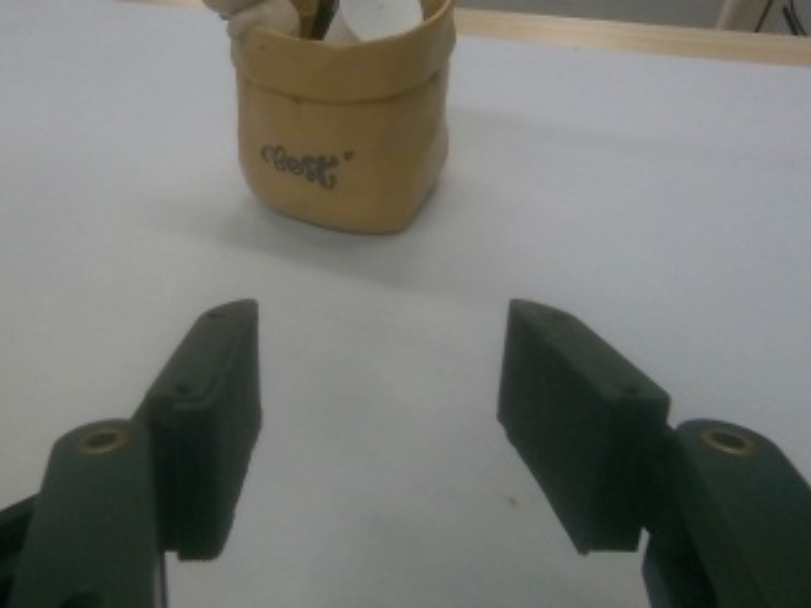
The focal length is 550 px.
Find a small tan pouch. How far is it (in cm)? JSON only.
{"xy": [343, 115], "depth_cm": 18.0}
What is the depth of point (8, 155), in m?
0.29
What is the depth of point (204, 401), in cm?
6.9
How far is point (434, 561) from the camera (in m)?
0.14
